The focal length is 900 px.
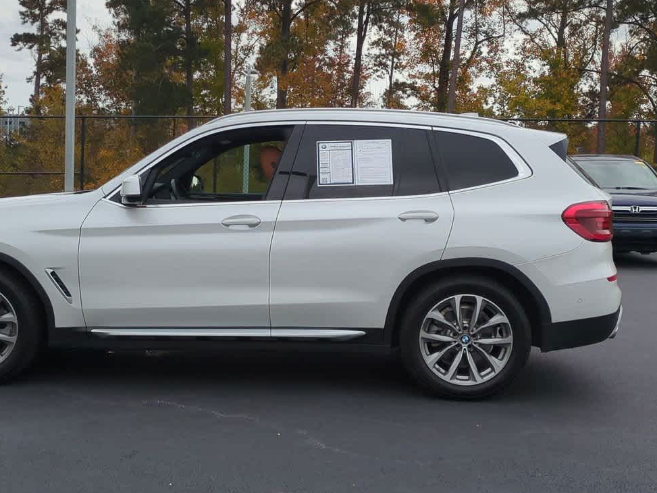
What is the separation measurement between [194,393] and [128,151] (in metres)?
31.2

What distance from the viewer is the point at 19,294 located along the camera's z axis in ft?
18.9

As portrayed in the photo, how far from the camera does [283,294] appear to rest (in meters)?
5.76

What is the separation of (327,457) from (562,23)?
43479mm

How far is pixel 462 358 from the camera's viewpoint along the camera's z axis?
19.2ft

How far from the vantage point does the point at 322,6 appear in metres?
39.8

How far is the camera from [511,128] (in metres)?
6.08

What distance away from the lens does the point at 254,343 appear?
5.81 m

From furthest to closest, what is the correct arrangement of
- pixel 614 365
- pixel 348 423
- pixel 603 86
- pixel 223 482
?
pixel 603 86, pixel 614 365, pixel 348 423, pixel 223 482

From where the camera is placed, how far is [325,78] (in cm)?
4721

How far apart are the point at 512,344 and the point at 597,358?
1874 millimetres

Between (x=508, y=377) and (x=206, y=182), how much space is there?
2584mm

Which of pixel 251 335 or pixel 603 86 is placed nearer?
pixel 251 335

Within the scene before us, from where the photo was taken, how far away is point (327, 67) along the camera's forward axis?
47.4 m

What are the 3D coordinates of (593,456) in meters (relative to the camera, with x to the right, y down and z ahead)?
(1.40, 1.11, 4.86)

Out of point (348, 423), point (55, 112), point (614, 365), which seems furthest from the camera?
point (55, 112)

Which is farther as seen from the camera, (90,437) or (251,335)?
(251,335)

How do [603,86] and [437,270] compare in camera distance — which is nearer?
[437,270]

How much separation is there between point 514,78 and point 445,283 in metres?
43.8

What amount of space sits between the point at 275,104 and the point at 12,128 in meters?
14.1

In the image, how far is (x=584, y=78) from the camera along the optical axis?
46.8 meters

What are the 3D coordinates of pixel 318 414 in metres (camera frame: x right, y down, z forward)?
(-0.06, 1.02, 5.50)

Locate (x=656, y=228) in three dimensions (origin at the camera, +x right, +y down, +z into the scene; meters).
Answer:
(5.02, -0.27, 14.25)
